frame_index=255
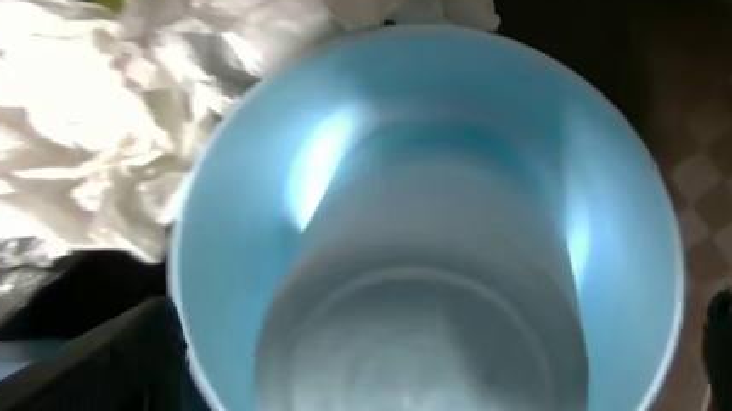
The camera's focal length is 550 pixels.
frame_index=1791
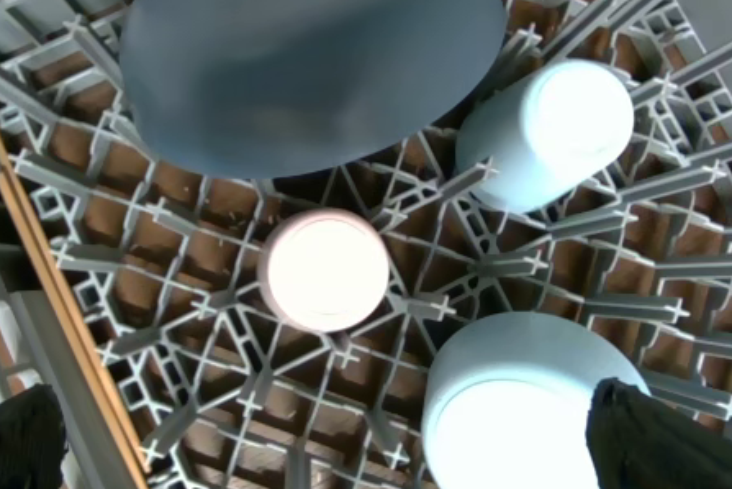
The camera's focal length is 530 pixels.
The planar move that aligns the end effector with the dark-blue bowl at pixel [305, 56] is 0 centimetres left and 5 centimetres up.
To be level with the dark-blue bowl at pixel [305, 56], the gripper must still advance 15 centimetres.
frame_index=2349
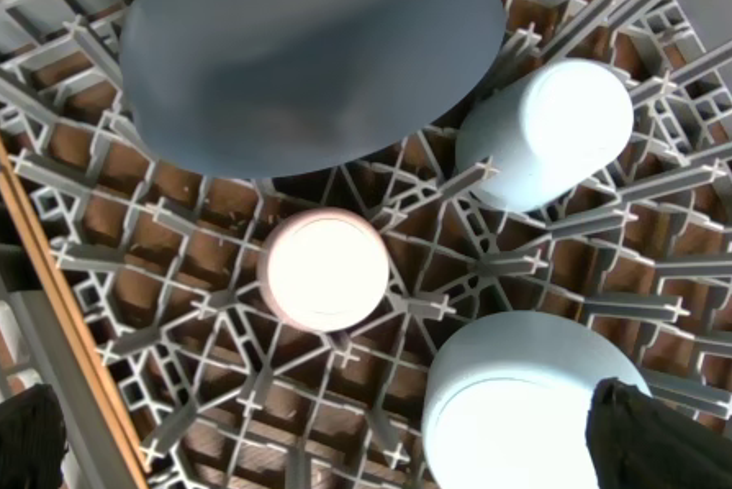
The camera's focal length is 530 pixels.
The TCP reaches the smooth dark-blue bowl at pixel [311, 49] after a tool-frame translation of 0 centimetres left, 5 centimetres up and 15 centimetres forward.
